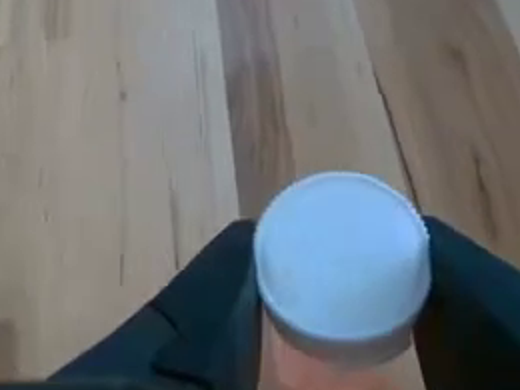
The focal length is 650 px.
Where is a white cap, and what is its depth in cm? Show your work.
Location: (341, 235)
Edges: (342, 173), (342, 363)
Apparent size = 363 - 173 = 190 px
Physical size: about 2.7 cm
Depth = focal length * physical size / apparent size = 650 * 2.7 / 190 = 9.2 cm
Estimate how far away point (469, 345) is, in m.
0.07
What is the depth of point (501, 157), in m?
0.17
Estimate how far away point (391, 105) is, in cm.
18.4
